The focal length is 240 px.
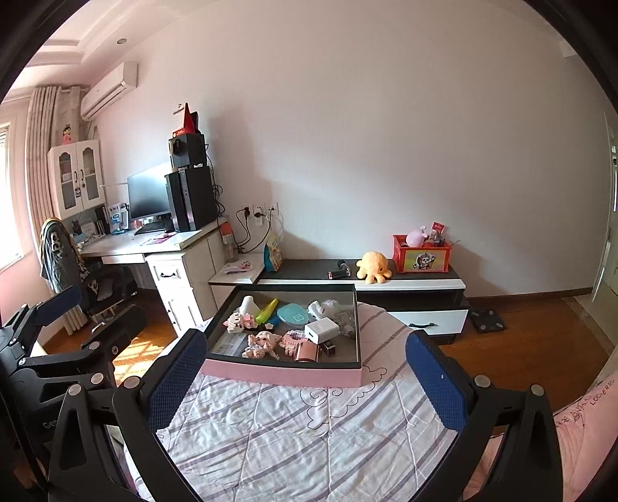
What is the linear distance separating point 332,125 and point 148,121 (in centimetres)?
143.3

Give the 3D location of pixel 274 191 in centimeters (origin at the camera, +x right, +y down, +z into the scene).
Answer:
(-18.6, -44.7, 140.9)

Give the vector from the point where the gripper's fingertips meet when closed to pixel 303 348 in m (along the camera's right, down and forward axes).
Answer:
(-0.002, 0.096, 0.230)

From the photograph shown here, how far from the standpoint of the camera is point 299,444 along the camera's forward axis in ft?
0.799

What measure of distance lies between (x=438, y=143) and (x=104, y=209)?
281.7cm

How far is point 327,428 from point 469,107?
1.706m

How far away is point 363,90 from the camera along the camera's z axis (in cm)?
107.6

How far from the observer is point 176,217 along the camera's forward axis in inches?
47.66

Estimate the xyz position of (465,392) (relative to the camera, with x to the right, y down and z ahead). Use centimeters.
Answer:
(5.8, 4.6, 6.2)

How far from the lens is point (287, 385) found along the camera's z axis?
340mm

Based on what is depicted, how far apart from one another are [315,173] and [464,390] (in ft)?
4.560

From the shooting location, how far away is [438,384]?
7.7cm

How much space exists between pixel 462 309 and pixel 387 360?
1.024 metres

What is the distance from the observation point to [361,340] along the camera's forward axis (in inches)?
16.48

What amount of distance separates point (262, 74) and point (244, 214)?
0.939 metres

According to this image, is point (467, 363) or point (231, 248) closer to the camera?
point (467, 363)

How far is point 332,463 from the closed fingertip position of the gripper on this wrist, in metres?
0.223

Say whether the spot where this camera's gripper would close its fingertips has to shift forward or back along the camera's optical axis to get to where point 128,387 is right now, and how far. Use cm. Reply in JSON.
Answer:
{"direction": "back", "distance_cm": 7.0}

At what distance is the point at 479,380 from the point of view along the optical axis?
2.54 inches

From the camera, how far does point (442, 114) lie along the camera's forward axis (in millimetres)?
1033

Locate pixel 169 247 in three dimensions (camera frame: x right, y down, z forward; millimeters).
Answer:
(-688, -88, 1078)

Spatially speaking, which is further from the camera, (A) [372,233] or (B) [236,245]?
(B) [236,245]

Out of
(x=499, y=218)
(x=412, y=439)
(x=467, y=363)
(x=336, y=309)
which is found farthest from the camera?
(x=499, y=218)

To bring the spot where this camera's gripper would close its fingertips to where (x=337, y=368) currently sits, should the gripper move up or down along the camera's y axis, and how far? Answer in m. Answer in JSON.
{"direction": "down", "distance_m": 0.110}

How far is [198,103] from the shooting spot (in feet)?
4.036

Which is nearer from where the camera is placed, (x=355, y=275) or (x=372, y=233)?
(x=355, y=275)

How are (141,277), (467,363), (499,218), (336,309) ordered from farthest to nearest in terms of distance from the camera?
(141,277), (499,218), (467,363), (336,309)
